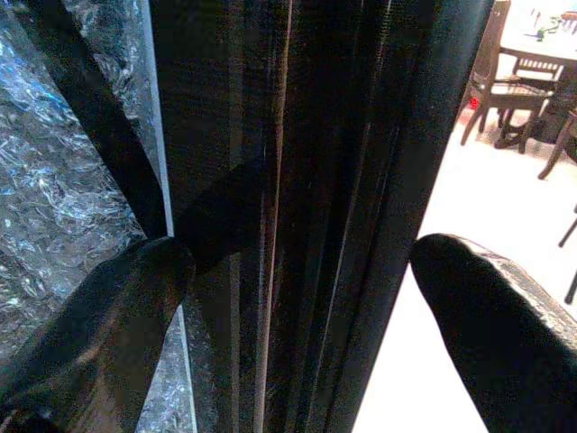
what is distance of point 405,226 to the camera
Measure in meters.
Looks like 0.102m.
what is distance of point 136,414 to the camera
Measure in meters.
Looks like 0.071m.
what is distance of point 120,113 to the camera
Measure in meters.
Looks like 0.089m.
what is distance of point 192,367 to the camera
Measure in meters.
Looks like 0.135m.
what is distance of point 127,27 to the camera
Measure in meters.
Looks like 0.082m.
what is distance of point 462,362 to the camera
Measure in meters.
Looks like 0.079m.
